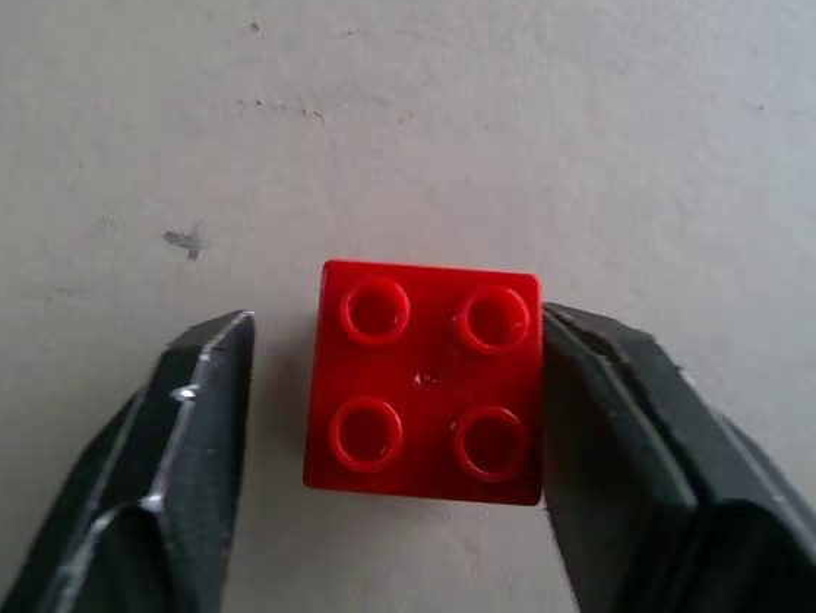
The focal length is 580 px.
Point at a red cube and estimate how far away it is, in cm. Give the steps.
Location: (427, 372)
Endpoints: (420, 496), (437, 268)
Size in the image = sqrt((437 - 420)^2 + (496 - 268)^2) = 229 px
True size: about 3.3 cm
Depth = focal length * true size / size in the image = 580 * 3.3 / 229 = 8.4 cm
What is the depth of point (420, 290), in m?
0.09
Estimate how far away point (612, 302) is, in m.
0.12
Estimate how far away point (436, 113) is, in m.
0.13
